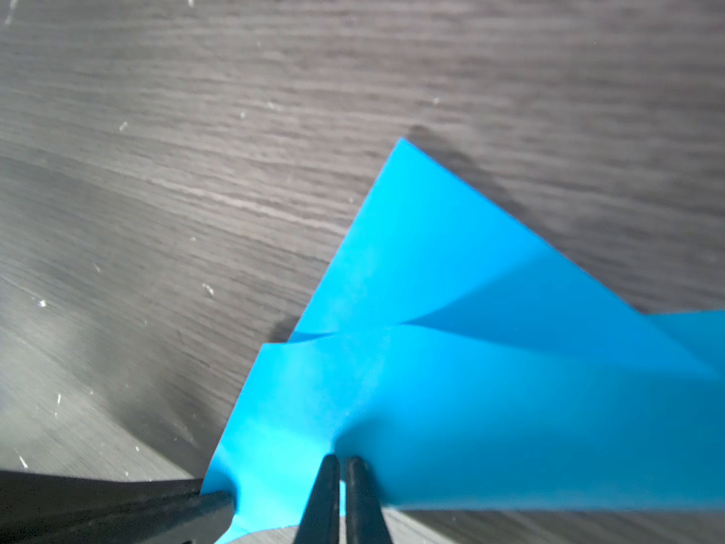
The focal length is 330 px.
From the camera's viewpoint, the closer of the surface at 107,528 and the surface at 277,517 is the surface at 107,528.
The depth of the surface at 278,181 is 82 millimeters.
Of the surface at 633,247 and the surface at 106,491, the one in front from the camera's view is the surface at 633,247.
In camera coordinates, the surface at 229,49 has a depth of 79 millimeters.
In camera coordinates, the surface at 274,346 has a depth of 92 millimeters.
